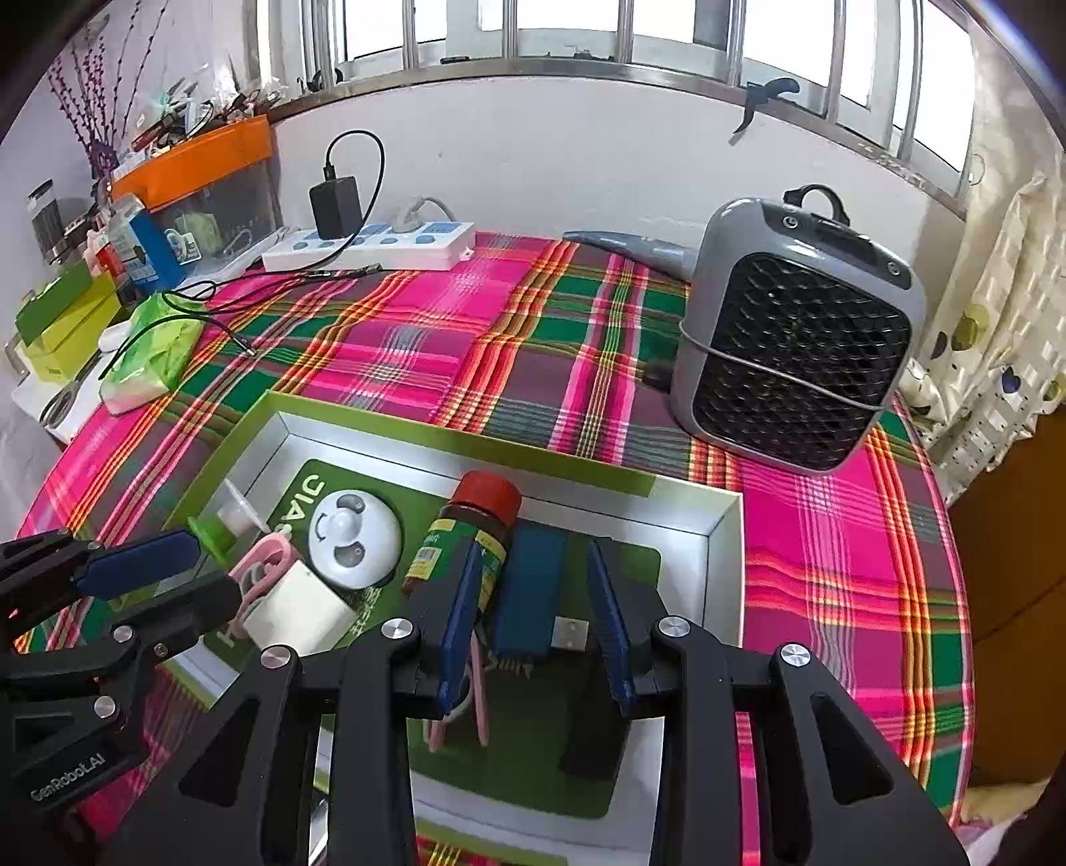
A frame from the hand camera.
If you measured straight from the grey fan heater @ (793, 334) to the dark blue USB stick @ (527, 593) with a ruler, what would you get? [inches] Reply in plain English. The dark blue USB stick lies at a distance from the grey fan heater of about 6.0 inches.
Where along the depth axis is the grey fan heater, counting from the camera? [inches] Reply in plain English. The grey fan heater is at a depth of 5.6 inches.
Width across the dark blue USB stick, please. [inches] Reply in plain English. For the dark blue USB stick, the width is 0.9 inches.
